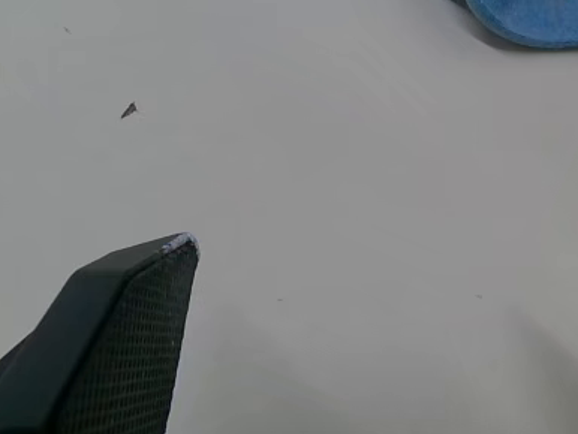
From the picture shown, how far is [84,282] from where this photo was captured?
7.8 cm

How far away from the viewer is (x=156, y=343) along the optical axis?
0.280ft

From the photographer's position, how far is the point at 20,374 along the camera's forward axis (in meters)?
0.07

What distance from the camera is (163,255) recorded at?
93 mm

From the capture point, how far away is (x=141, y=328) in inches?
3.13

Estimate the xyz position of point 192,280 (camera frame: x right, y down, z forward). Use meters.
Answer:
(-0.017, 0.011, 0.105)

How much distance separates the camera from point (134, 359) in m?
0.08

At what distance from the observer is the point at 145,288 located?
82 millimetres

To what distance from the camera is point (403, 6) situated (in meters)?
0.23

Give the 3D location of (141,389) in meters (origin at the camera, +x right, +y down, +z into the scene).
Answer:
(-0.019, 0.022, 0.079)

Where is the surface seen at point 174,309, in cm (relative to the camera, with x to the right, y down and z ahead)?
(-1.8, 1.4, 9.6)

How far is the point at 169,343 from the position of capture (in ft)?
0.30
